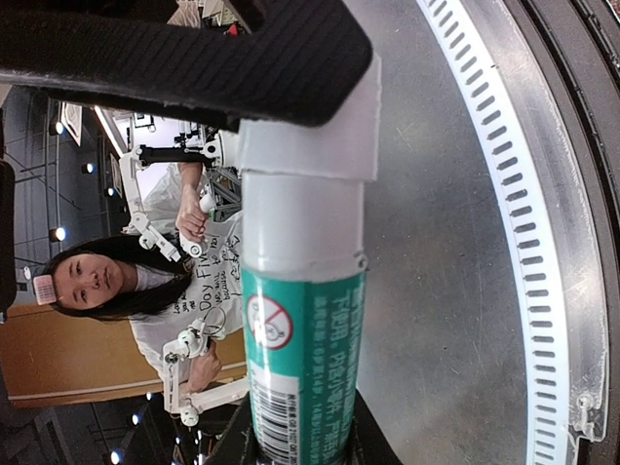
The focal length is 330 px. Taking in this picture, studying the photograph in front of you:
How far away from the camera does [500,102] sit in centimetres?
18.5

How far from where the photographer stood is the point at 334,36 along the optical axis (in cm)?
4.0

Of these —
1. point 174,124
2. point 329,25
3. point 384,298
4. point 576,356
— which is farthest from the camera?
point 174,124

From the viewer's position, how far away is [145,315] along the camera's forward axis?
0.824 meters

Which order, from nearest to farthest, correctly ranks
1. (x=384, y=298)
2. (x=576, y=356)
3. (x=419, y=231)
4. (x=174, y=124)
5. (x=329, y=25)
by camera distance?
1. (x=329, y=25)
2. (x=576, y=356)
3. (x=419, y=231)
4. (x=384, y=298)
5. (x=174, y=124)

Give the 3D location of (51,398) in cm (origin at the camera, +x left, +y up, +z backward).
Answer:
(196.6, -127.0, -179.6)

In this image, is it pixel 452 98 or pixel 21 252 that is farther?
pixel 21 252

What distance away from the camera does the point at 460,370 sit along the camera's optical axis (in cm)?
26.3

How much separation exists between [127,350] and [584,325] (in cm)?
256.6

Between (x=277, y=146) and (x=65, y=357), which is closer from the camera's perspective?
(x=277, y=146)

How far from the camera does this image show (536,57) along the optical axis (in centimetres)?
14.9

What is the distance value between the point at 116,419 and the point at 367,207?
5499mm

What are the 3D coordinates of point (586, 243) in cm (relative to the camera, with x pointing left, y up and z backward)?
(-15.7, -0.6, -14.5)

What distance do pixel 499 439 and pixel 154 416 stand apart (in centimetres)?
572.3

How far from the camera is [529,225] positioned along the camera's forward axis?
0.184 meters

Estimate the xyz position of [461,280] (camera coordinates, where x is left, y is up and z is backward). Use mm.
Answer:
(-124, -39, -253)

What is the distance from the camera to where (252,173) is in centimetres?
5.0

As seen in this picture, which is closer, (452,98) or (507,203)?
(507,203)

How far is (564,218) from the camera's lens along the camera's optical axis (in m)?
0.158

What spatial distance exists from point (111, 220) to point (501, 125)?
5833 mm

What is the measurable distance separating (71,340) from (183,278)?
6.134 feet

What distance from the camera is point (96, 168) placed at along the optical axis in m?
4.726

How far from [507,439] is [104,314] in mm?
916
